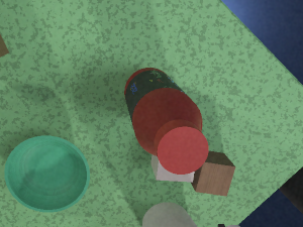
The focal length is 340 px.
Distance between the surface at (256, 145) and the surface at (215, 75) please
A) 8.9cm B) 16.6cm
A

I want to know how far the bottle at pixel (166, 121) is from the bowl at pixel (46, 173).
A) 18.3cm B) 9.0cm C) 4.5cm
A

The bottle at pixel (166, 121) vs the bowl at pixel (46, 173), which is nearer the lens?
A) the bottle B) the bowl
A

Is the surface at (251, 6) out past 300cm from the camera?
A) No B) Yes
A

If I'm looking through this camera, how far away is the surface at (256, 145)?
A) 37.2cm B) 8.6cm C) 17.9cm
A

The surface at (46, 19) vs the surface at (205, 225): is the first one nearer the camera?
A) No B) Yes
B

Let me check the distance from the surface at (193, 22) to the surface at (121, 161).
A) 9.4cm B) 15.5cm C) 5.7cm
B

Where along the depth axis is the surface at (193, 22), counting from the camera?
A) 19.3cm B) 32.4cm
B

